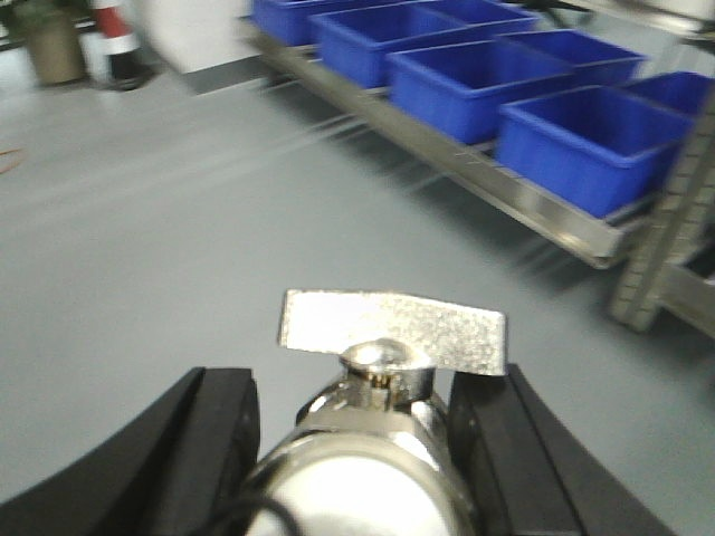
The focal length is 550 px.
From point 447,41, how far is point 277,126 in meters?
0.801

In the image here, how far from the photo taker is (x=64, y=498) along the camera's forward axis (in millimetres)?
83

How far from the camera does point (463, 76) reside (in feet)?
6.025

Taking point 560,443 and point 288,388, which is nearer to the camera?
point 560,443

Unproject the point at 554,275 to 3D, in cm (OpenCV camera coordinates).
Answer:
(63.7, 9.5, 167.7)

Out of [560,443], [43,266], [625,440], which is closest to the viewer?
[560,443]

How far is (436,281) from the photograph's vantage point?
165.6 centimetres

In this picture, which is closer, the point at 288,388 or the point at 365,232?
the point at 288,388

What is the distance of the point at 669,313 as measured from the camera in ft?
5.092

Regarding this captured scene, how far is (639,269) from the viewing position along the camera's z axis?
1.360m

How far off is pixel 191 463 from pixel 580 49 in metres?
2.099

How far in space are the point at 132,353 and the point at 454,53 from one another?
4.331 ft

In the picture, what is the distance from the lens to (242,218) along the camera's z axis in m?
1.888

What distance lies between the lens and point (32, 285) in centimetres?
165.5

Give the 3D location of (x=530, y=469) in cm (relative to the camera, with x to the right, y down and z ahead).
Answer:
(3.2, 3.9, 9.6)

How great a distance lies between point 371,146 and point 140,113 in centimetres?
103.9

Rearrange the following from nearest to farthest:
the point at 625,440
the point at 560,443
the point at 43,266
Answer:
the point at 560,443 < the point at 625,440 < the point at 43,266

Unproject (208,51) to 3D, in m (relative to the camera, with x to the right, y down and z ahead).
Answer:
(-0.601, -0.856, 2.483)

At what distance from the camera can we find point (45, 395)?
137.3cm

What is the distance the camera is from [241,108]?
8.062ft

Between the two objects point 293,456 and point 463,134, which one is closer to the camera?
point 293,456

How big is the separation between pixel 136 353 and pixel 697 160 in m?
1.398

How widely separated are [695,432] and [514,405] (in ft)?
4.841
